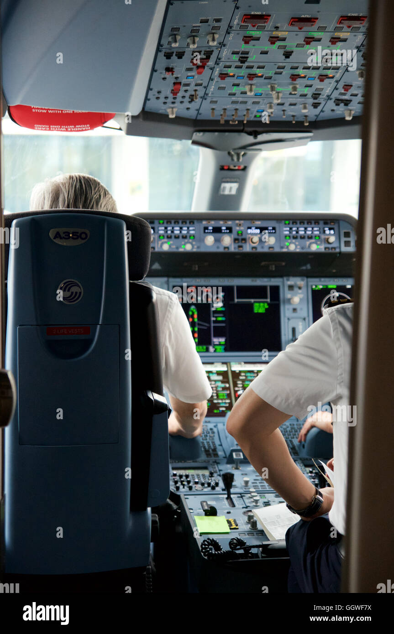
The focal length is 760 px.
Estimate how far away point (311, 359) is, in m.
1.858
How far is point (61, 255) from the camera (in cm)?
171.2
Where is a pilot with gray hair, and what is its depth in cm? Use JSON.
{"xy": [169, 309], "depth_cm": 218.9}
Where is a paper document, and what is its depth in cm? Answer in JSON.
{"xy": [276, 520], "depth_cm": 232.9}
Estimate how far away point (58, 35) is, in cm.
216.6
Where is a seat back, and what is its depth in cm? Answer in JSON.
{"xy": [83, 395], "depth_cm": 172.1}
